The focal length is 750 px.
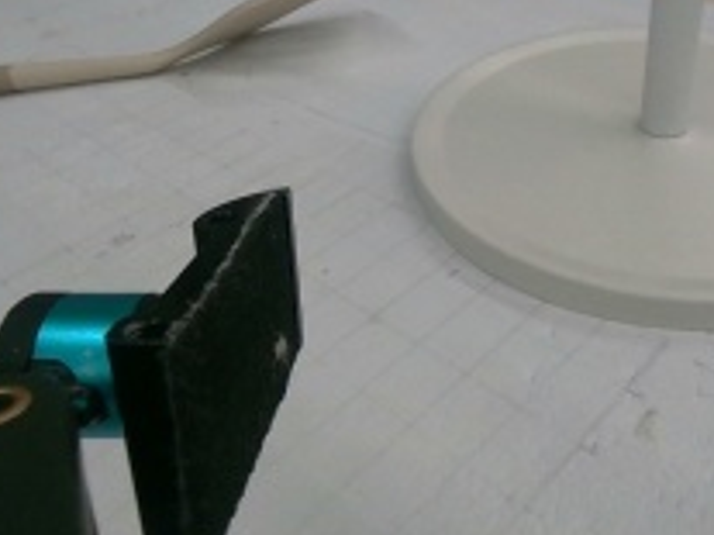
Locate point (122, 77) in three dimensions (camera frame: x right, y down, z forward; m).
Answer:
(-0.124, -0.103, 0.415)

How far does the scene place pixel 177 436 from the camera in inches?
2.78

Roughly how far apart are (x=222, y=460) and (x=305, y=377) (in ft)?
0.488

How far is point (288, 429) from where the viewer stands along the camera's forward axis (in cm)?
21.4

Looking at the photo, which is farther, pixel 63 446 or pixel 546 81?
pixel 546 81

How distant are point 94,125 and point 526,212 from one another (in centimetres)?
22.2

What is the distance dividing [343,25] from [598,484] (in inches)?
12.92

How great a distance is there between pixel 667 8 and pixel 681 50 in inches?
0.67

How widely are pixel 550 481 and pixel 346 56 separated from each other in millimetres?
277

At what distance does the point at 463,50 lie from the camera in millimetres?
394

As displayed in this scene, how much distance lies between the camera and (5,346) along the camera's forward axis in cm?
7.9

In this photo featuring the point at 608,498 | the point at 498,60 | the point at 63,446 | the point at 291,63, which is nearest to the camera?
the point at 63,446

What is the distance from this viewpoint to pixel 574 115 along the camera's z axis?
0.303m

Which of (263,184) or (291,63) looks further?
(291,63)

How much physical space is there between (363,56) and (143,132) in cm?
12.0

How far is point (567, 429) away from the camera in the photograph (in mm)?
199

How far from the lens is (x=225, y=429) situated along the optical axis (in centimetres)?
8.1

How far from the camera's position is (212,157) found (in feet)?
1.100

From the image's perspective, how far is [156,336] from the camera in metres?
0.070

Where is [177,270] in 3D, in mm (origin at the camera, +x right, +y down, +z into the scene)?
(-62, 1, 276)

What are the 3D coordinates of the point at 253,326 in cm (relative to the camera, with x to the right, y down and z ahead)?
(-1.1, 0.7, 8.9)

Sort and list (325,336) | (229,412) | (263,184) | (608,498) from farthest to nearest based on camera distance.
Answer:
(263,184), (325,336), (608,498), (229,412)

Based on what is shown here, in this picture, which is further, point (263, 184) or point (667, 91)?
point (263, 184)
